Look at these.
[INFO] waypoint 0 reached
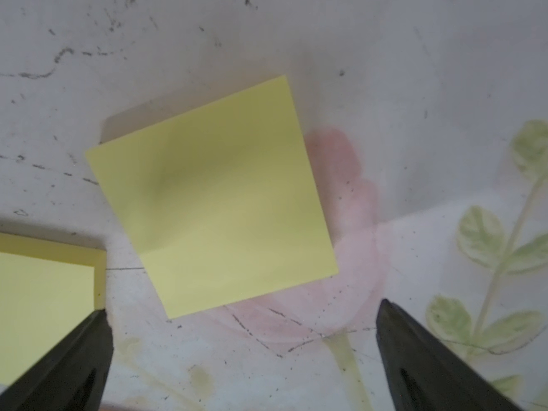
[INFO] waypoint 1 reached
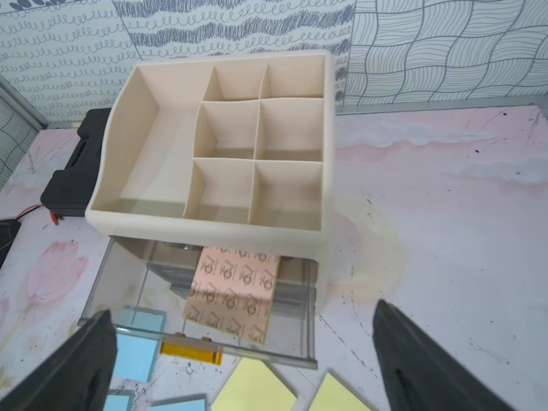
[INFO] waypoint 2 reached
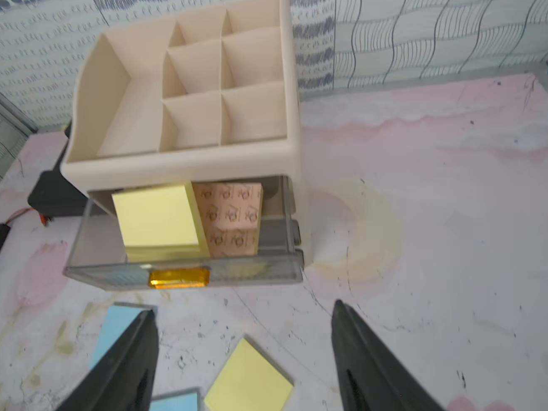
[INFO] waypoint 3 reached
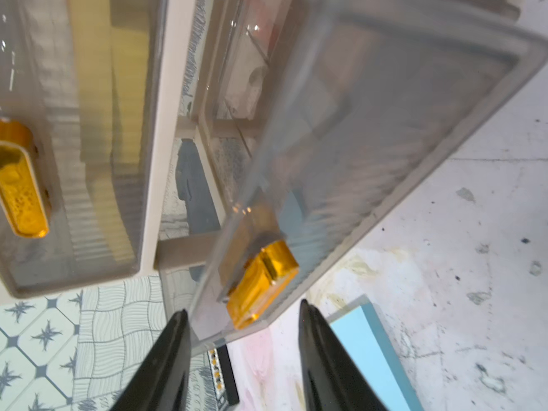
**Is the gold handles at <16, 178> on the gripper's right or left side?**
left

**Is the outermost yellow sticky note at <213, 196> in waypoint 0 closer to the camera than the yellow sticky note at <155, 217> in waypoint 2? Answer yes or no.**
yes

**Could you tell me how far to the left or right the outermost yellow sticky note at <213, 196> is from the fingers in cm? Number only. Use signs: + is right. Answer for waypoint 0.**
-1.1

